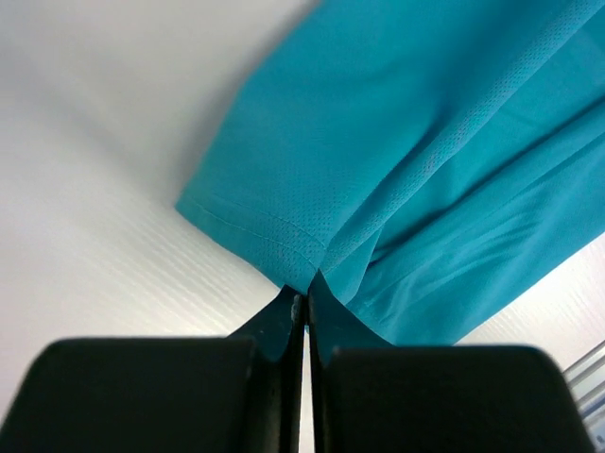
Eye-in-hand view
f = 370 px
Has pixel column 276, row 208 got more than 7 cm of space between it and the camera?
Yes.

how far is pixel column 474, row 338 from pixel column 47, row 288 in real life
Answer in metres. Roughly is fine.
About 0.29 m.

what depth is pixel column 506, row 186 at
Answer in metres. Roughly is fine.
About 0.22 m.

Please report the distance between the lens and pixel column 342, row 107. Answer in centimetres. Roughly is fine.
About 18 cm.

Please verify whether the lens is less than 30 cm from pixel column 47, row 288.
Yes.

